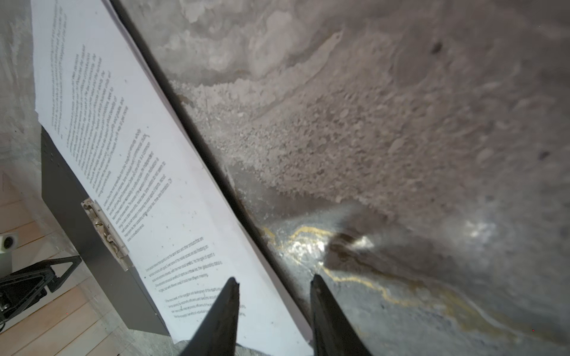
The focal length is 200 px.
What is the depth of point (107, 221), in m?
0.233
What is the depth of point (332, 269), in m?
0.100
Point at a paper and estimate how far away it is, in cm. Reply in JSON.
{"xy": [109, 121], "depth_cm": 15.4}
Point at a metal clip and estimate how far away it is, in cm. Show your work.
Location: (113, 242)
Opposite edges: (85, 199), (129, 267)
Size in pixels = sqrt((129 - 85)^2 + (267 - 199)^2) = 81 px
Physical size: about 9.3 cm
Distance from the camera = focal length * physical size / size in pixels = 200 * 9.3 / 81 = 23.0 cm
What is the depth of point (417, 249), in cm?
7.6
